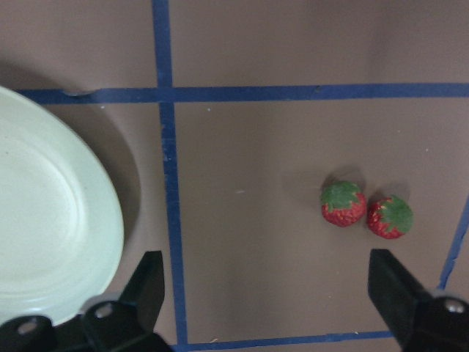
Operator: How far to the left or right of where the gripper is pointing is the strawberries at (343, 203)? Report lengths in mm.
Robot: 58mm right.
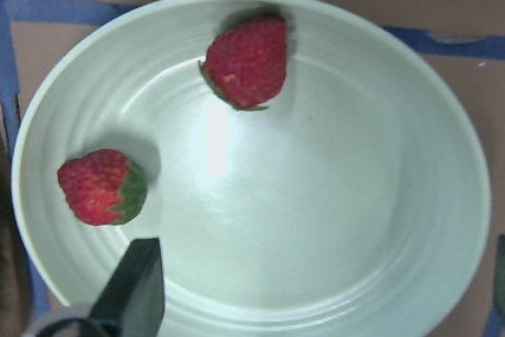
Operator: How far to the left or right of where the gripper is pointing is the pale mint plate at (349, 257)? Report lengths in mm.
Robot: 15mm right.
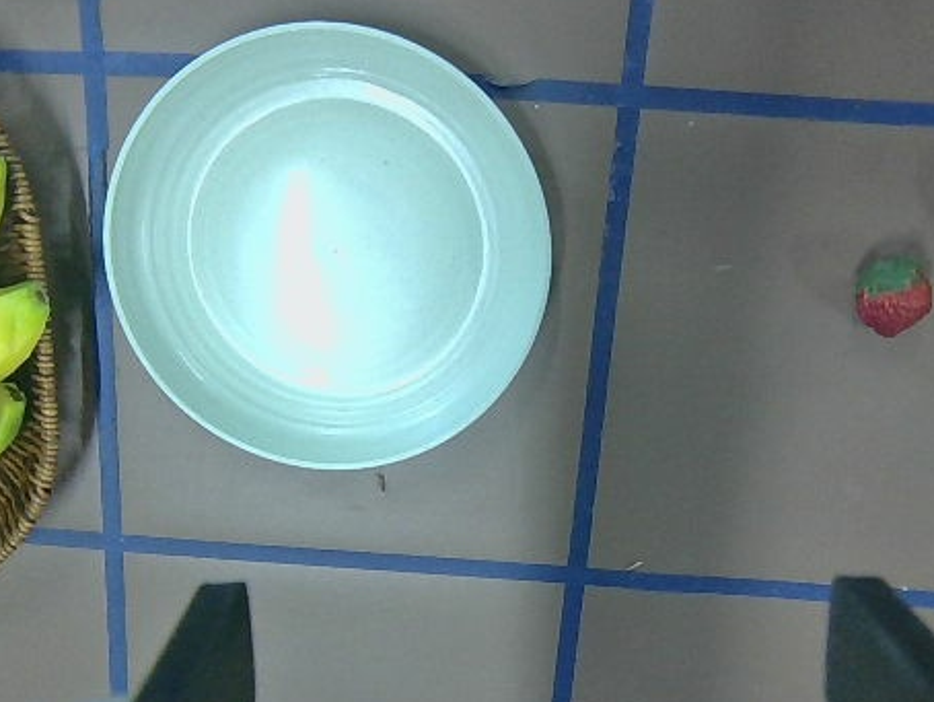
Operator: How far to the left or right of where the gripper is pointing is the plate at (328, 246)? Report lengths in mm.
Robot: 83mm left.
